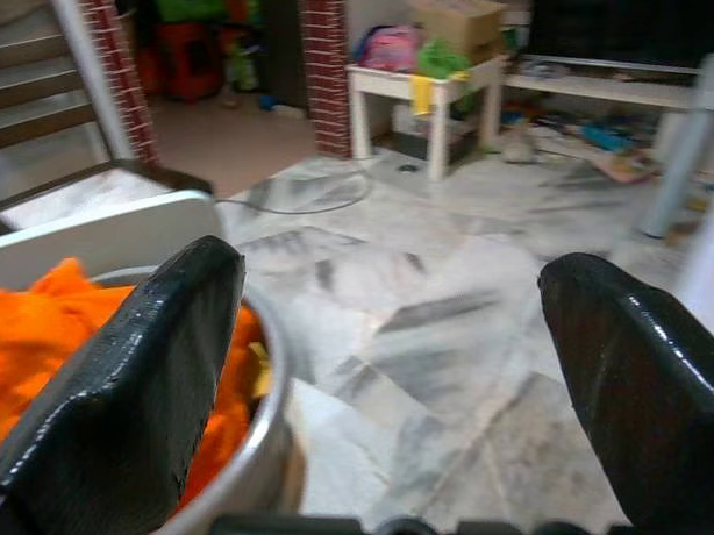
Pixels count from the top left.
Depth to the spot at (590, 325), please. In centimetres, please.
The camera is separated from the spot at (590, 325) by 8.4 centimetres.
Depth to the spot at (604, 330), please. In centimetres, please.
The camera is separated from the spot at (604, 330) by 7.9 centimetres.
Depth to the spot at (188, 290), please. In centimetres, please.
The camera is separated from the spot at (188, 290) by 7.4 centimetres.
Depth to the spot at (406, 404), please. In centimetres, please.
The camera is separated from the spot at (406, 404) by 104.5 centimetres.
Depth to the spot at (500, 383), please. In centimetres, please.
The camera is separated from the spot at (500, 383) by 107.9 centimetres.
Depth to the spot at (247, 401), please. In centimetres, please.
The camera is separated from the spot at (247, 401) by 40.6 centimetres.
